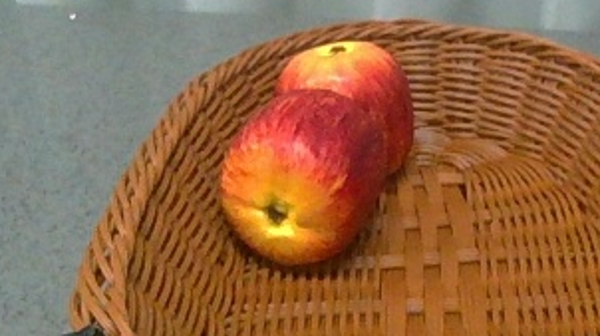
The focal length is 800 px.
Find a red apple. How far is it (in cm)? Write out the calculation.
Pixel: (356, 70)
Opposite edges: (304, 50), (413, 130)
Size in the image = √((413 - 304)² + (130 - 50)²) = 135 px
Actual size ≈ 6.4 cm
Distance from the camera = focal length · actual size / size in the image = 800 · 6.4 / 135 = 37.9 cm
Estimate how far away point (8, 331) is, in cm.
31.7
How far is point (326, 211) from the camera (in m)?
0.313
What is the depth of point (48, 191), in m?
0.410
